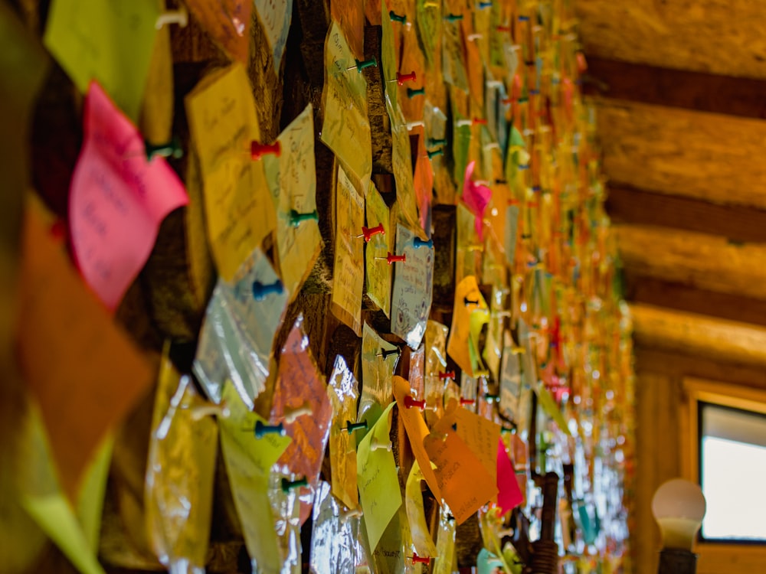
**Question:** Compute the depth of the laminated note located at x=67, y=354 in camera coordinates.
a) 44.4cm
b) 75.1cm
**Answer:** a

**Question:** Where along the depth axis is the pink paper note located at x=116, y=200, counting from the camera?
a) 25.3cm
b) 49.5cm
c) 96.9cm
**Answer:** b

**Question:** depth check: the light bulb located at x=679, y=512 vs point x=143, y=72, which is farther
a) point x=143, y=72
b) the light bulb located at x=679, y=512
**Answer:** b

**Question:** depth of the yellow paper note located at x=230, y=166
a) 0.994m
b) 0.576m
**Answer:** b

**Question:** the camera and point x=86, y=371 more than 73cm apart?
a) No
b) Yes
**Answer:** a

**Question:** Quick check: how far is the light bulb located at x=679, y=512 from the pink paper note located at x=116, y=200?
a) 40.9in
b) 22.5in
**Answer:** a

